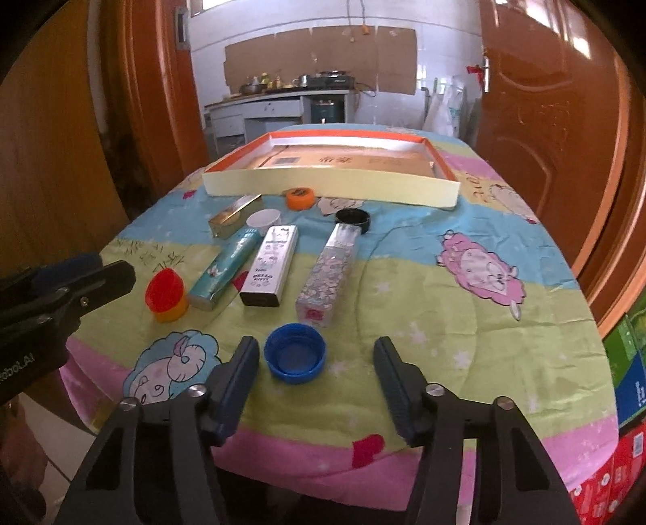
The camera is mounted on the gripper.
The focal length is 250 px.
How much distance separates the camera from the point at (333, 82)? A rough figure will do.
~52 in
Tell me the distance from the camera to the point at (145, 194). A rough figure will do.
~12 in
I'm trying to tell which is farther from the camera, the point at (336, 131) or the point at (267, 75).
the point at (267, 75)
does the point at (179, 323) exceed 4 in in distance from the camera
Yes or no?
yes
Does the camera see the point at (281, 450) from a shorter distance than the point at (132, 291)? Yes or no?
yes
What is the distance between the point at (145, 194) and the point at (281, 450), measured point to point? A rough figure will do.
~15 in
